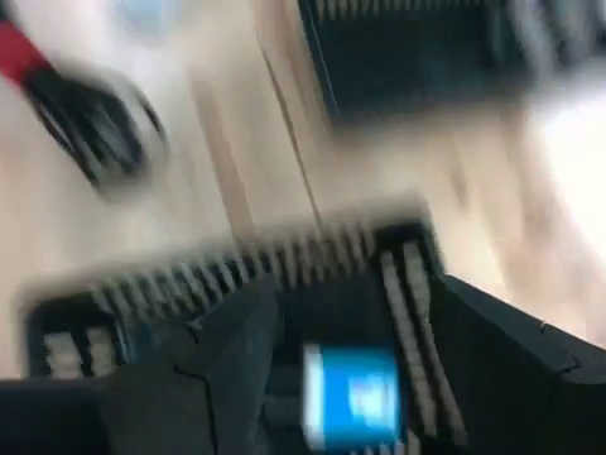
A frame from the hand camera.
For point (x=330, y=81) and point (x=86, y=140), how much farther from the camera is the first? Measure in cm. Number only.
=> 3.2
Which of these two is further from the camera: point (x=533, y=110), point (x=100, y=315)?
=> point (x=533, y=110)
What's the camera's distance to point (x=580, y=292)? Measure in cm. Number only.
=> 22.4
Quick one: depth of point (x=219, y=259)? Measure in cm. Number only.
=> 21.3
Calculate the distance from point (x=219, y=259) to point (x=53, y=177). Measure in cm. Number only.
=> 9.5
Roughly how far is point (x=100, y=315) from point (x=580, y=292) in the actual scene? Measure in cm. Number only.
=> 25.2
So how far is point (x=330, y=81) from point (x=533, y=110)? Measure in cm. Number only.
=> 12.8
